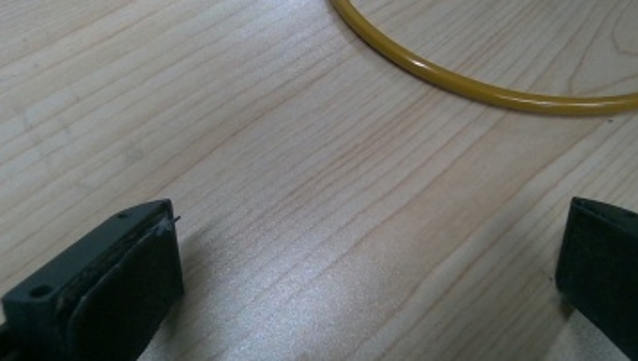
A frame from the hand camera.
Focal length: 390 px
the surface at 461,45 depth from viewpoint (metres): 0.13
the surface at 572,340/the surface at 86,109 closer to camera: surface at 572,340
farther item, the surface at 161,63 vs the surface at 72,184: surface at 161,63
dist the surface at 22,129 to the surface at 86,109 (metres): 0.02
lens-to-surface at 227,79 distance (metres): 0.13
